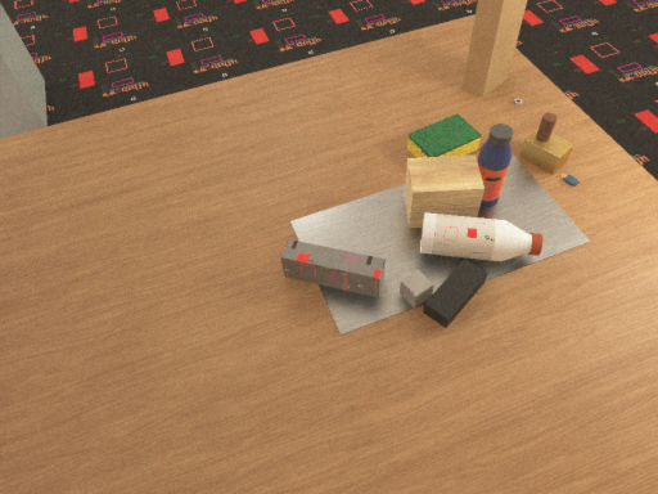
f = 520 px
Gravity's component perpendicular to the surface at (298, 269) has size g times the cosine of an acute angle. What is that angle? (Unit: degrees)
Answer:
90°.
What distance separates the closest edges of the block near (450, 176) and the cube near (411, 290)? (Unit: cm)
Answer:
9 centimeters.
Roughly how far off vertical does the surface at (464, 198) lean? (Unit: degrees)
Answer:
0°.
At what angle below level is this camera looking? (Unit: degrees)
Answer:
53°.
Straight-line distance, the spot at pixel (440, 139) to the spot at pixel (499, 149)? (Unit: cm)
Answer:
15 centimeters.
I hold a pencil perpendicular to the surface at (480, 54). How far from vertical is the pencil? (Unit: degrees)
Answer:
90°.
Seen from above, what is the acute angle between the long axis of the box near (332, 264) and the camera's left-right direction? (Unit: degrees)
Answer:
16°.
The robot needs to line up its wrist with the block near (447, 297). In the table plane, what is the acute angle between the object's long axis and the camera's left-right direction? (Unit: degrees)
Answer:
48°.
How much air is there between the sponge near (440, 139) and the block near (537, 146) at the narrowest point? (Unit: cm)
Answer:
7 centimeters.
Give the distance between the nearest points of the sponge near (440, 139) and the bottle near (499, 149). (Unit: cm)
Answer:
7 centimeters.
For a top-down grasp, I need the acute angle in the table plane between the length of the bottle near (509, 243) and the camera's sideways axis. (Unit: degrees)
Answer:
10°.
